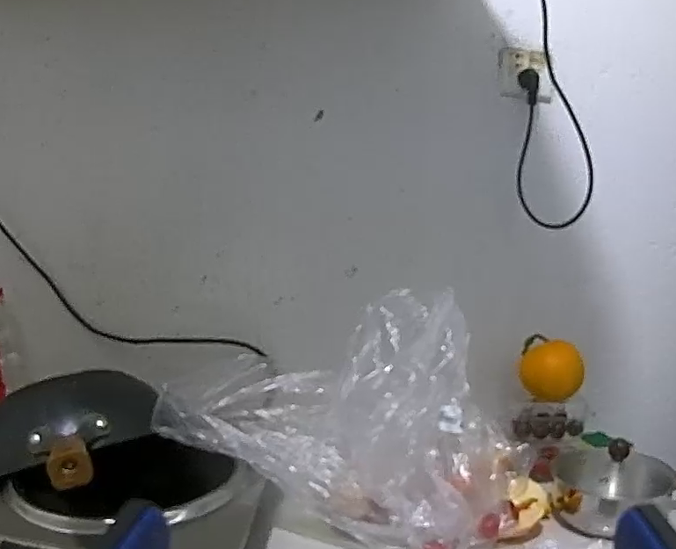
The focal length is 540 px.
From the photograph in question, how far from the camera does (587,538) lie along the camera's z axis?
52.6 centimetres

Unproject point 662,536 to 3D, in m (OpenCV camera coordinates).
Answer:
(0.062, 0.049, 0.080)

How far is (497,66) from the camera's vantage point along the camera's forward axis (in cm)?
81.9

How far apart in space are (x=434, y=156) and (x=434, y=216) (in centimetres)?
9.4

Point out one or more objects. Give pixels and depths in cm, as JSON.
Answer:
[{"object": "stove", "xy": [236, 547], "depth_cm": 40.4}]

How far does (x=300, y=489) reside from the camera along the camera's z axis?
550 millimetres

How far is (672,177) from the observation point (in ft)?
2.745

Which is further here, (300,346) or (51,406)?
(300,346)

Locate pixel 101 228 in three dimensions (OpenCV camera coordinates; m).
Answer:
(-0.372, -0.082, 0.793)

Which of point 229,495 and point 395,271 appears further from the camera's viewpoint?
point 395,271

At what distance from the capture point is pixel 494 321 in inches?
32.51

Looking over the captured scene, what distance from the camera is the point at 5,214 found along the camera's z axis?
78.2 centimetres

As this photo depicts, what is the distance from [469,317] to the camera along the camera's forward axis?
0.824 metres

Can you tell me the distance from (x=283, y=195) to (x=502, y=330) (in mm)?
401

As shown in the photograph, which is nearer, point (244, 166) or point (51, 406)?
point (51, 406)

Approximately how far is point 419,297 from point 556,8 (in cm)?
57.7

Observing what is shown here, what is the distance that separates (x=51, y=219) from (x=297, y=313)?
0.436 metres

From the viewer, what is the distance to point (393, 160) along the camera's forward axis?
0.814m
